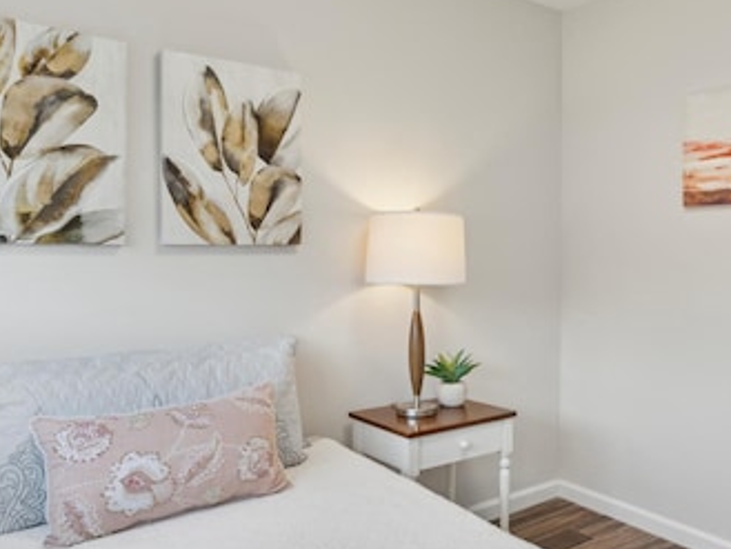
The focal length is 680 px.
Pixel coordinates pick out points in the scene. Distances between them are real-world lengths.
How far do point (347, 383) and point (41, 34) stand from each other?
1.55 metres

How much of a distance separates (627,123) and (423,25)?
1025 millimetres

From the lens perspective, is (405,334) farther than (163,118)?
Yes

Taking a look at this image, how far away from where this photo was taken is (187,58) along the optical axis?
2.35 meters

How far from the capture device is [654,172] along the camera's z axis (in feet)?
9.39

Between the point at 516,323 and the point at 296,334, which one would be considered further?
the point at 516,323

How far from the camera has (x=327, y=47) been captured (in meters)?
2.67

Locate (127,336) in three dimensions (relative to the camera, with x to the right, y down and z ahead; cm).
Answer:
(-73, 20, 231)

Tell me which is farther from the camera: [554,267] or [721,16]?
[554,267]

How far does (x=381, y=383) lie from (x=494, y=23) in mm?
1721

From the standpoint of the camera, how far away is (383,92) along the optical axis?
2805 mm

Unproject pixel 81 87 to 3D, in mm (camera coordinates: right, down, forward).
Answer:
(-831, -561, 2197)

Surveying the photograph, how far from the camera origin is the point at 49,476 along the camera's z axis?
1.75 metres

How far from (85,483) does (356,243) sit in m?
1.34

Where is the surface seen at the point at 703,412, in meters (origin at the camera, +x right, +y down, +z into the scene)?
(1.42, 0.58, 2.67)

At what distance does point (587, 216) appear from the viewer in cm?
320

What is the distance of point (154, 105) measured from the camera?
2.35 metres

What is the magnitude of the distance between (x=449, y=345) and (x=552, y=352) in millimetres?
655

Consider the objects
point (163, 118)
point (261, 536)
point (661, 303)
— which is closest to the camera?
point (261, 536)

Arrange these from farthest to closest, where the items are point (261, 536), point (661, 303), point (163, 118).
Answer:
1. point (661, 303)
2. point (163, 118)
3. point (261, 536)

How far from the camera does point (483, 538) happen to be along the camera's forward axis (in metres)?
1.62

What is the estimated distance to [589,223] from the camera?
3184 millimetres

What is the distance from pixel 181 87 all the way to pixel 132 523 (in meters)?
1.34
